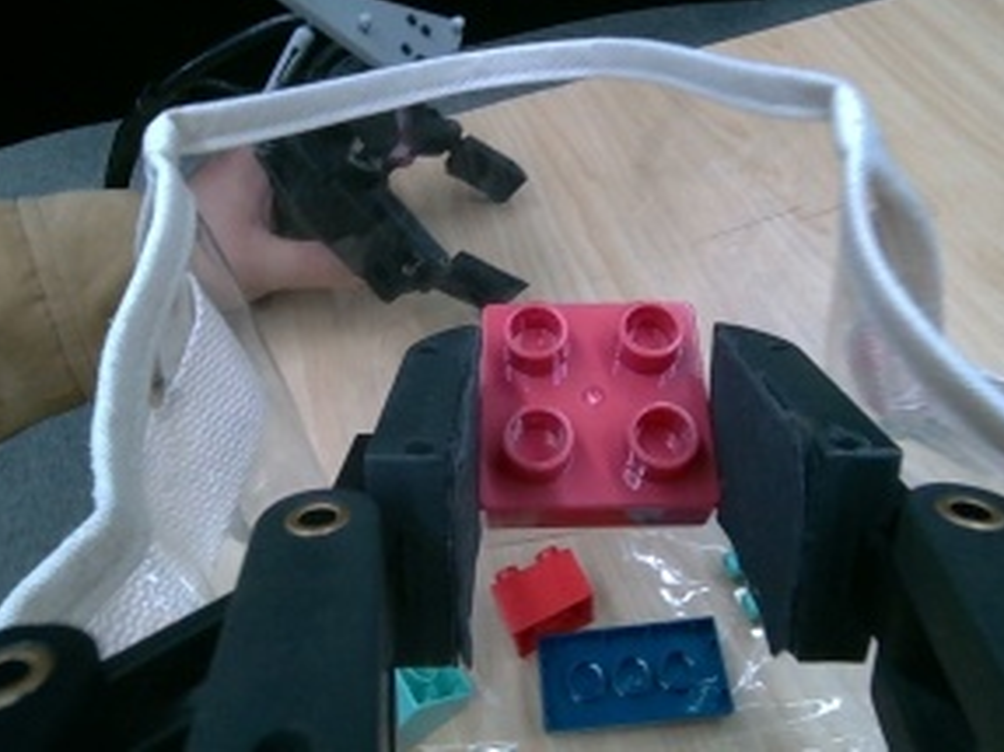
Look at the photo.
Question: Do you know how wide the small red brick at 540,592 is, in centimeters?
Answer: 3.4 cm

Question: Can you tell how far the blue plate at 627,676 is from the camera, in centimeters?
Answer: 26.2 cm

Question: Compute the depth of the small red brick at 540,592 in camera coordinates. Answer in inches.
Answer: 10.3 in

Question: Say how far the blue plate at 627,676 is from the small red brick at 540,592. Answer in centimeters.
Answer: 4.2 cm

